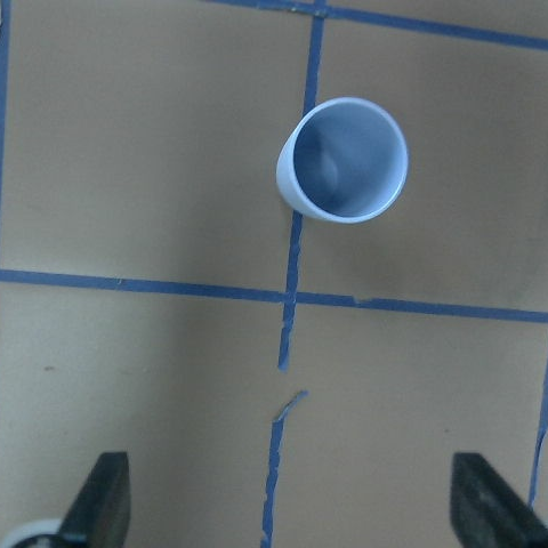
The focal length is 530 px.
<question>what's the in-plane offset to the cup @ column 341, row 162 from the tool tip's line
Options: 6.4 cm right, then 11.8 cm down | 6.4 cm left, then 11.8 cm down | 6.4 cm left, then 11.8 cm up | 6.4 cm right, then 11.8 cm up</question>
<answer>6.4 cm right, then 11.8 cm up</answer>
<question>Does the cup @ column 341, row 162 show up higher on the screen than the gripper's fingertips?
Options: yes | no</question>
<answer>yes</answer>
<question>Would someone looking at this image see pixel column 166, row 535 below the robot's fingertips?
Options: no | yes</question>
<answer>yes</answer>
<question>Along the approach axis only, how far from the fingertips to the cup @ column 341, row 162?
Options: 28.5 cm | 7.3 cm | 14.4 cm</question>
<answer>28.5 cm</answer>
